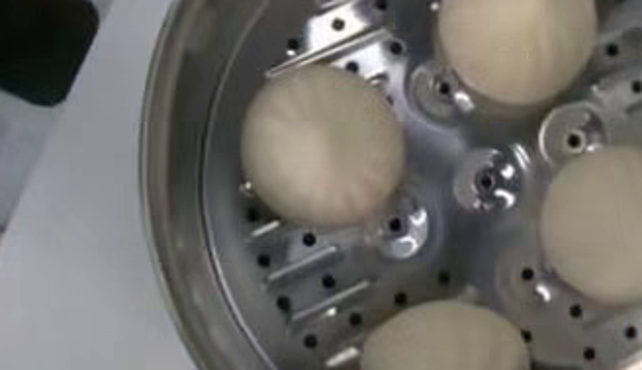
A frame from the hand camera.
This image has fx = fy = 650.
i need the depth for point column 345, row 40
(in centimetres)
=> about 33.3 centimetres
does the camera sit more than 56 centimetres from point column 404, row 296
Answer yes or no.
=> no
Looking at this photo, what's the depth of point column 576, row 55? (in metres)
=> about 0.275 metres
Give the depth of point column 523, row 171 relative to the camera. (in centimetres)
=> about 30.7 centimetres
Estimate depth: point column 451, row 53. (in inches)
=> about 11.1 inches
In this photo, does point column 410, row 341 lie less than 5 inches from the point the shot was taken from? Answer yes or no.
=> no
